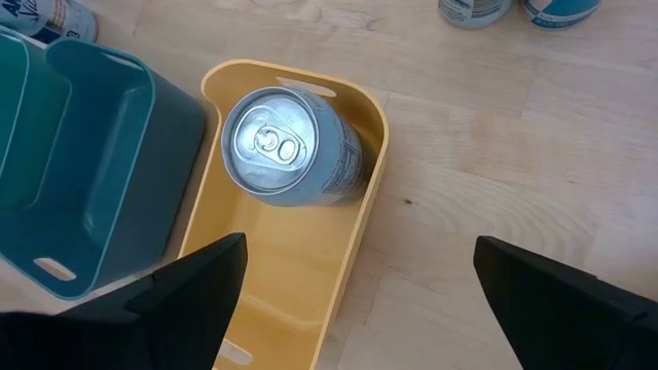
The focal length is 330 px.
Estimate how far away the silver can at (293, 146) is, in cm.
16.6
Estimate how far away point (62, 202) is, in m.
0.34
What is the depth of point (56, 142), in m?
0.32
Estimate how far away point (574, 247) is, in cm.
22.8
